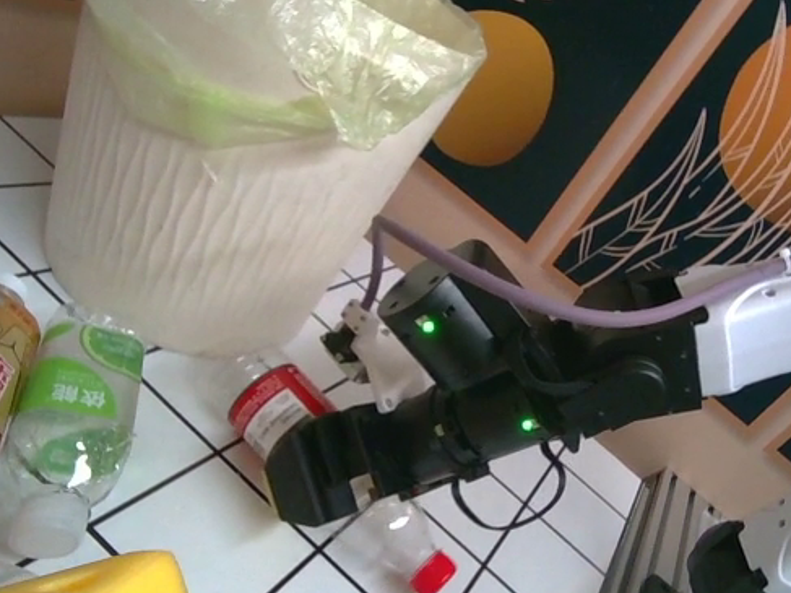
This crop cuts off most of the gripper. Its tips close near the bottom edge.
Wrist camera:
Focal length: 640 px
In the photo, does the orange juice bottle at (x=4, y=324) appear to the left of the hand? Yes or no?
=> Yes
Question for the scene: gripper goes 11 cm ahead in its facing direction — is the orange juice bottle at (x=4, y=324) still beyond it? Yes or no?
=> Yes
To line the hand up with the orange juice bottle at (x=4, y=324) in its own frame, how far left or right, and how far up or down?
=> 27.5 cm to the left, 7.2 cm down
